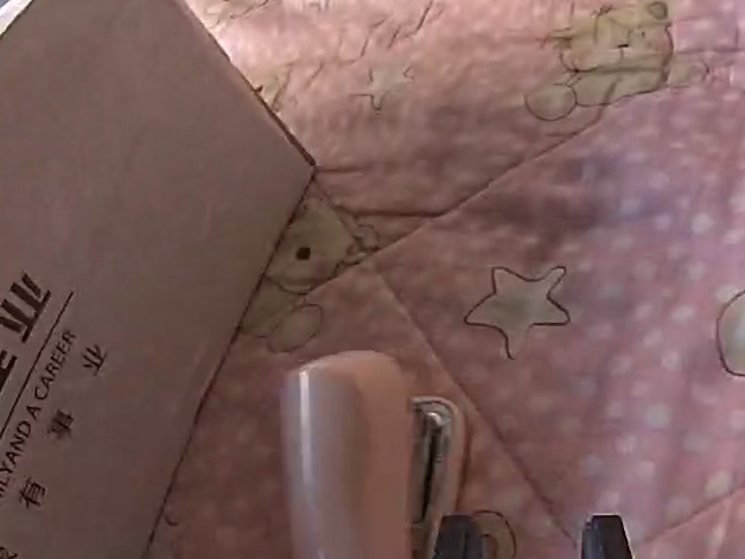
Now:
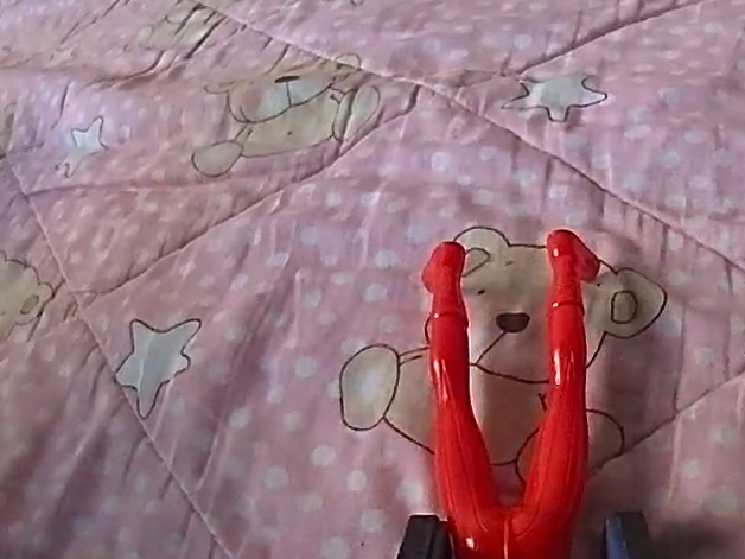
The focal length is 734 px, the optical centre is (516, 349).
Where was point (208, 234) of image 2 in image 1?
out of view
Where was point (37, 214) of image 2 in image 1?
out of view
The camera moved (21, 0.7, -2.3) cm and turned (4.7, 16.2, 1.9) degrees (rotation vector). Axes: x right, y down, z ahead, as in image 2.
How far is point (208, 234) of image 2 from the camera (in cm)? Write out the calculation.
Same point in image 1: out of view, so can't triangulate
Depth ≈ 19.1 cm
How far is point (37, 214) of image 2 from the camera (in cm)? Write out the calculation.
Same point in image 1: out of view, so can't triangulate
Depth ≈ 21.9 cm
